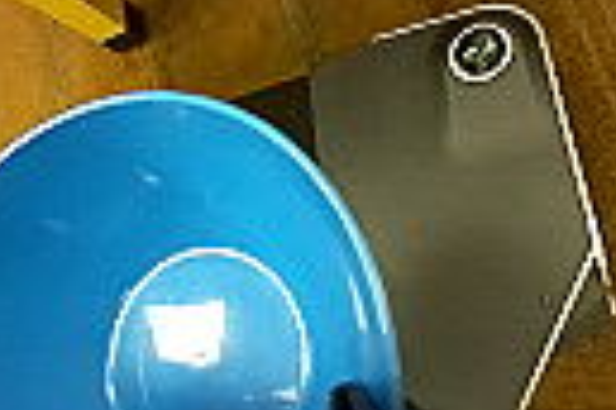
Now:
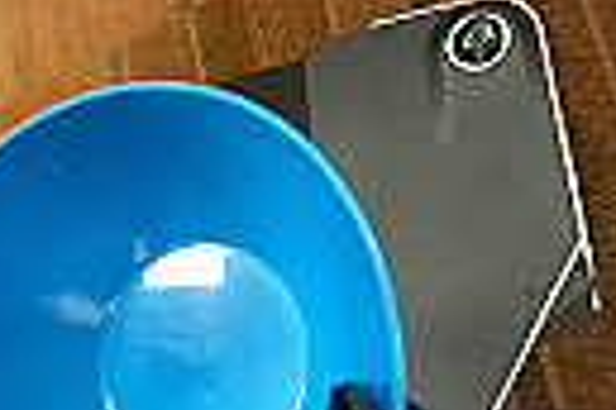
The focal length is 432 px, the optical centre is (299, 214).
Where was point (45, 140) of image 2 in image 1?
moved
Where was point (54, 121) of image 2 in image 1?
moved
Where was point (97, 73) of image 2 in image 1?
hidden
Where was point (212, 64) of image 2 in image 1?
hidden
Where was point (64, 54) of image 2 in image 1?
hidden
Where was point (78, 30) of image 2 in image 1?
hidden
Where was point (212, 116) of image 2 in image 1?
moved
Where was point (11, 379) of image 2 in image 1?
out of view
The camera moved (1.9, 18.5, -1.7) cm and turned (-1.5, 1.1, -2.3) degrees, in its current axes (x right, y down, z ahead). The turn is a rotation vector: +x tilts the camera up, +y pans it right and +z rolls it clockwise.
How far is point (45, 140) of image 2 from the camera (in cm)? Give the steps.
Match in image 1: it moved, so can't triangulate
Estimated depth ≈ 14.4 cm
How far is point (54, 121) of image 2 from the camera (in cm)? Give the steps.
Match in image 1: it moved, so can't triangulate
Estimated depth ≈ 14.0 cm
